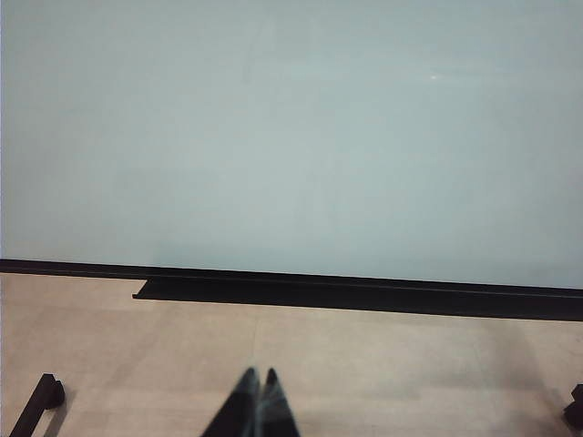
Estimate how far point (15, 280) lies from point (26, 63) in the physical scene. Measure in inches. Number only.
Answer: 12.0
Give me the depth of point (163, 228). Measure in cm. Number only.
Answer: 58.2
